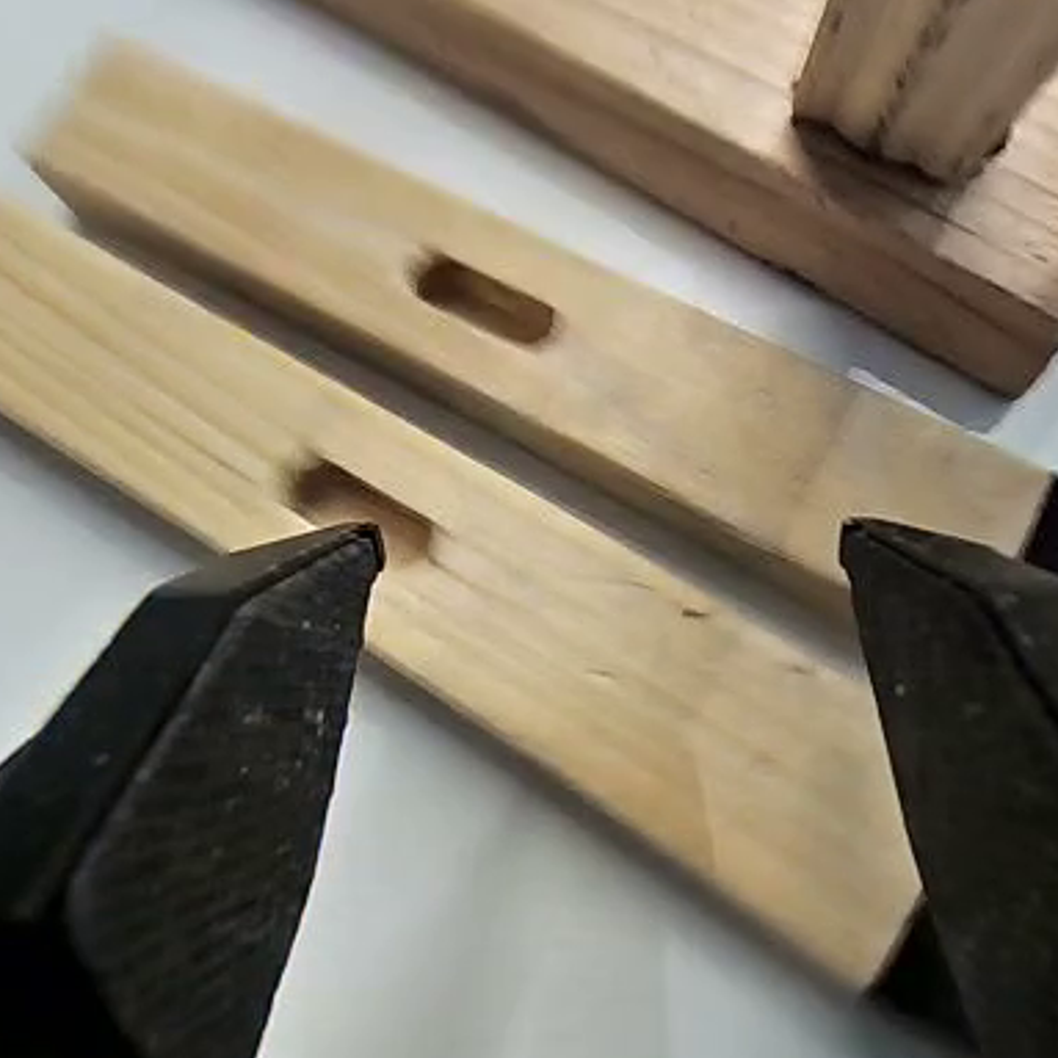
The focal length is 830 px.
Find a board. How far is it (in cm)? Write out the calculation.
Pixel: (730, 437)
Edges: (492, 423), (571, 255)
Size in the image = √((571 - 492)² + (423 - 255)²) = 186 px
Physical size ≈ 3.5 cm
Distance from the camera = focal length · physical size / size in the image = 830 · 3.5 / 186 = 15.6 cm
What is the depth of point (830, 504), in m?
0.138
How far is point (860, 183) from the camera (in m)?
0.150
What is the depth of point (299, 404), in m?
0.156
